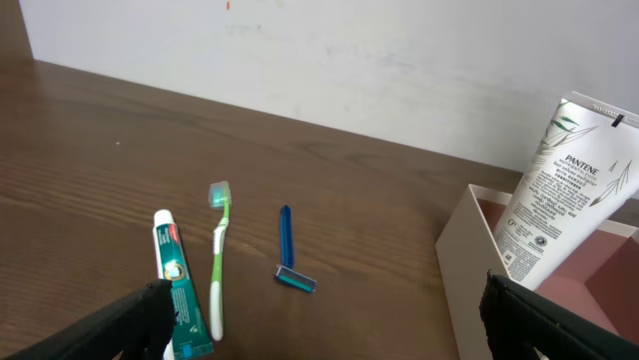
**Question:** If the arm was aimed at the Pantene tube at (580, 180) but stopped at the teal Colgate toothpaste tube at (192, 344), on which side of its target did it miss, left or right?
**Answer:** left

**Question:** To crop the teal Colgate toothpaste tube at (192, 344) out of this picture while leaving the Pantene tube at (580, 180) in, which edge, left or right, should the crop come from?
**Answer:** left

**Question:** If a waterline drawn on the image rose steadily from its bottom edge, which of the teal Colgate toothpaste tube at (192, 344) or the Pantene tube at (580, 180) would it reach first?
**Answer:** the teal Colgate toothpaste tube

